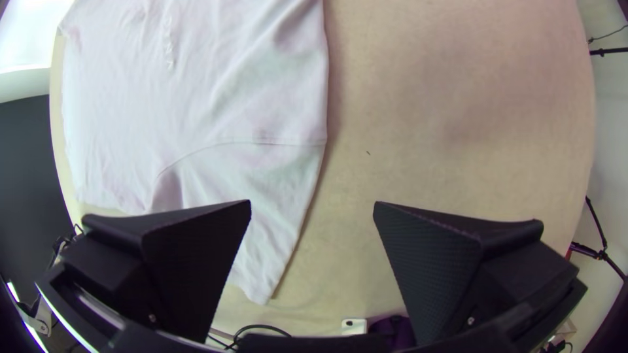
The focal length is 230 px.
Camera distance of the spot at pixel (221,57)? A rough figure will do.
6in
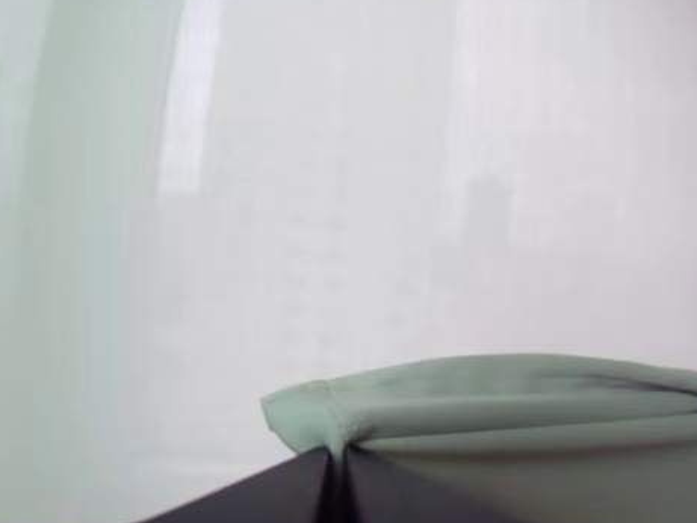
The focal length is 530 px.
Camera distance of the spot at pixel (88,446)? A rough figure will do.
17in
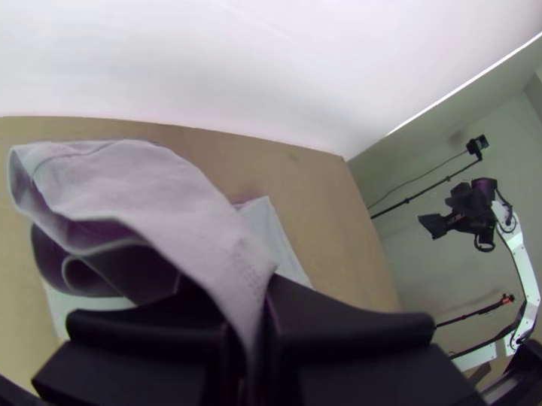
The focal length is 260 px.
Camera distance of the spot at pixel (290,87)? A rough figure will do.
19in
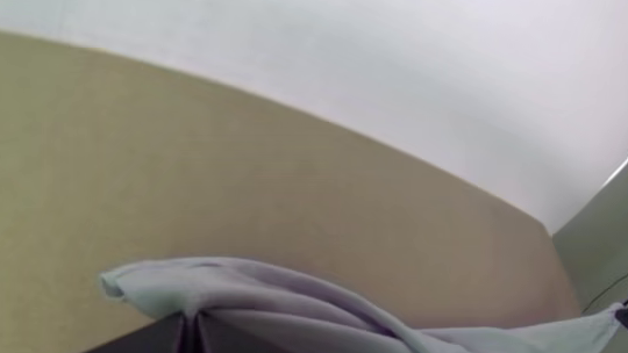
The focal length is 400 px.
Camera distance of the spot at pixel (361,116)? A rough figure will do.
22in
